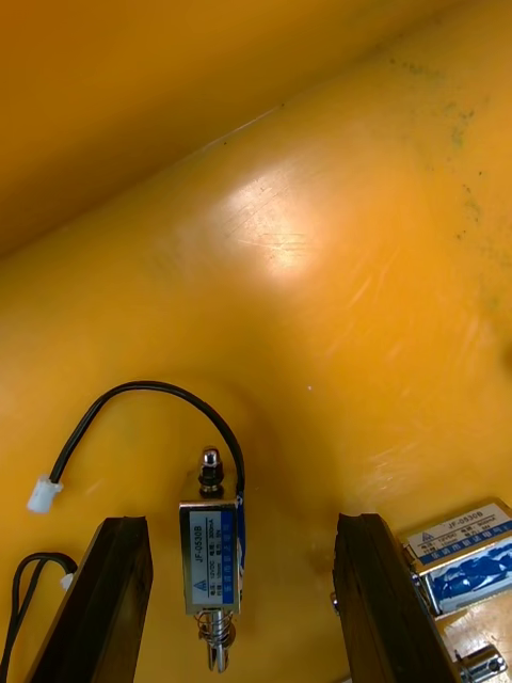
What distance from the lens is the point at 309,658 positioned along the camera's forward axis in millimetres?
118

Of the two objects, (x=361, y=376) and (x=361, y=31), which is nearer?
(x=361, y=31)

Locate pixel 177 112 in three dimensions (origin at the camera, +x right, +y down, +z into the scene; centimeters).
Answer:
(-1.4, -4.3, 8.3)

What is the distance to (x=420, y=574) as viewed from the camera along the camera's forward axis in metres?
0.101

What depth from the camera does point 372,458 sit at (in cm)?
11.1

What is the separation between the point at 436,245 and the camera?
105mm

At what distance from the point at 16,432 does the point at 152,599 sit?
5.9cm

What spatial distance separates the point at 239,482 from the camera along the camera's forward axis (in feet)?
0.341

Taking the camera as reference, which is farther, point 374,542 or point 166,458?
point 166,458

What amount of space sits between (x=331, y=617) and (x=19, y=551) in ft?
0.289

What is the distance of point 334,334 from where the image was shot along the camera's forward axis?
0.107 m

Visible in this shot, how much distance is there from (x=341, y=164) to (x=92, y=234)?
2.53 inches

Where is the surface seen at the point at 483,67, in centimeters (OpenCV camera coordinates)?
(5.8, -6.4, 10.1)

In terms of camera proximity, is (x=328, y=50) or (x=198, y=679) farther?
(x=198, y=679)

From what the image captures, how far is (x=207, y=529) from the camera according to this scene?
0.314 feet

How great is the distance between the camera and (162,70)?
6.9 cm

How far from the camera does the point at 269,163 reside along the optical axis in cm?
10.3

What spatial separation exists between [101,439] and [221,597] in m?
0.049

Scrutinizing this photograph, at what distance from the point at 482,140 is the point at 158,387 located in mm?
102

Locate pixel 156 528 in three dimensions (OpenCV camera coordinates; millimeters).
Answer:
(-24, 53, 113)
